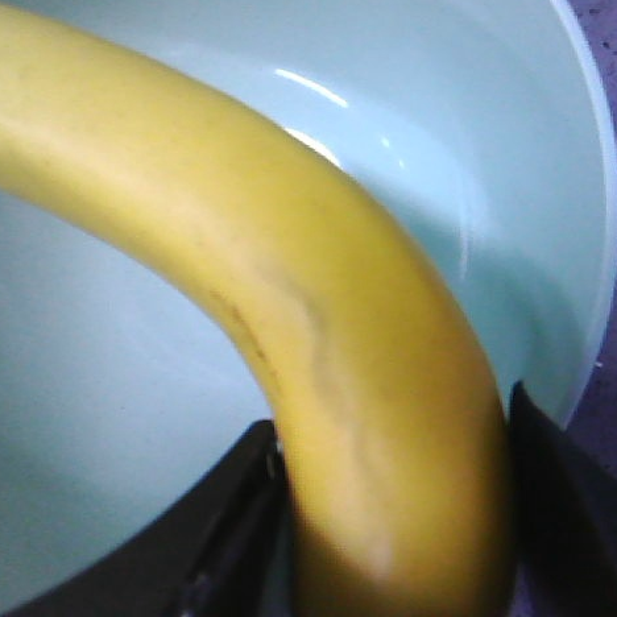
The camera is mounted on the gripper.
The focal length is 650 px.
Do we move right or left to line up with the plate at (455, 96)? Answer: Right.
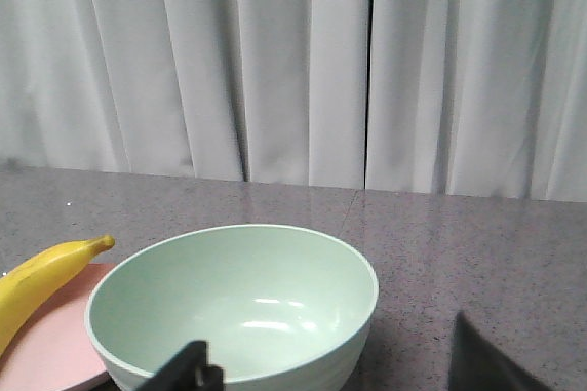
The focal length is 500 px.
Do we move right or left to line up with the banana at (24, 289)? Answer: Left.
